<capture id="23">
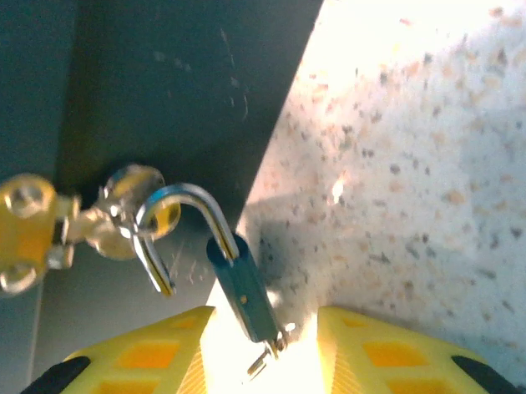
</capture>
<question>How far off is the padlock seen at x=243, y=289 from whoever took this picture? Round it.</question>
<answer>9 cm</answer>
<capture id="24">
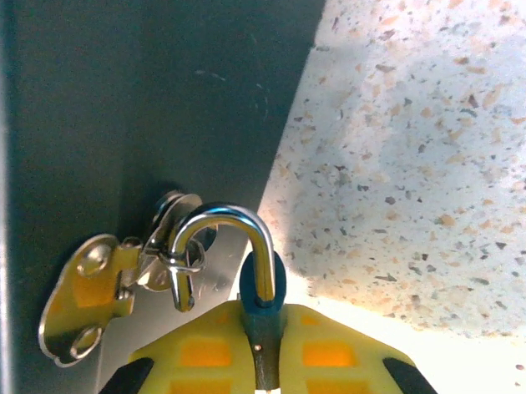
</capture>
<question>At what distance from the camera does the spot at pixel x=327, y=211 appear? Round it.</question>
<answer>10 cm</answer>
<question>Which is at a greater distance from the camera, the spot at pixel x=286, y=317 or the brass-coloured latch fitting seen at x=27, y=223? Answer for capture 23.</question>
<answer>the spot at pixel x=286, y=317</answer>
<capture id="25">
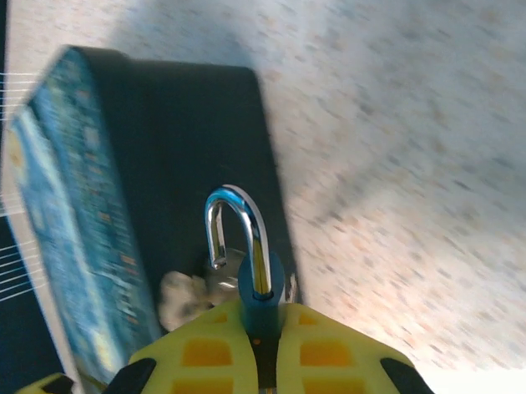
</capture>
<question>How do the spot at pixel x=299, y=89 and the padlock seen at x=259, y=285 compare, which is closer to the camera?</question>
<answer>the padlock seen at x=259, y=285</answer>
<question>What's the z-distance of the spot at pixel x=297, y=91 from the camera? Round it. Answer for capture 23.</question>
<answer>9 cm</answer>
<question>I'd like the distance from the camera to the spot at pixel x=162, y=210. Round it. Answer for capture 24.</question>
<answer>6 cm</answer>
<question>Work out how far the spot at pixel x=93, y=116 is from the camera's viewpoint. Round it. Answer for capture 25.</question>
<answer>10 cm</answer>
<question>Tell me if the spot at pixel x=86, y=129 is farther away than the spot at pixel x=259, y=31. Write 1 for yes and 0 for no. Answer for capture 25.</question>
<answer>0</answer>
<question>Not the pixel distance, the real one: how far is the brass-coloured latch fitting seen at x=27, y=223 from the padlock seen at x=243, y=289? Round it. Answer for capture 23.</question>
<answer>5 cm</answer>
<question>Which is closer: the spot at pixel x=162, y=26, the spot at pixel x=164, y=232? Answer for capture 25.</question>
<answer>the spot at pixel x=164, y=232</answer>
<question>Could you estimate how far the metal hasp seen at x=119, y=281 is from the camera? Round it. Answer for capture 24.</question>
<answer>6 cm</answer>
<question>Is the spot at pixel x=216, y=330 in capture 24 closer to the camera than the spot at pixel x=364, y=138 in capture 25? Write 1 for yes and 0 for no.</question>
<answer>1</answer>
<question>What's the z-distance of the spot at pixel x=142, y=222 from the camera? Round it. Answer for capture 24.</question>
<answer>6 cm</answer>
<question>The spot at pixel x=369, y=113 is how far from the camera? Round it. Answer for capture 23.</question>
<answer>8 cm</answer>
